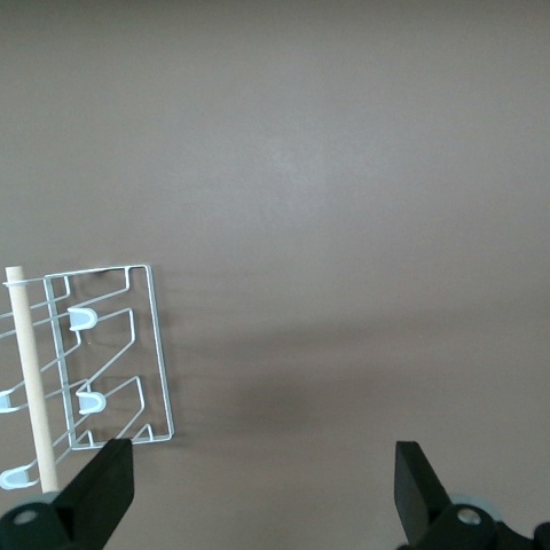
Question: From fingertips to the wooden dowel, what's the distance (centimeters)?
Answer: Distance is 32.5 cm.

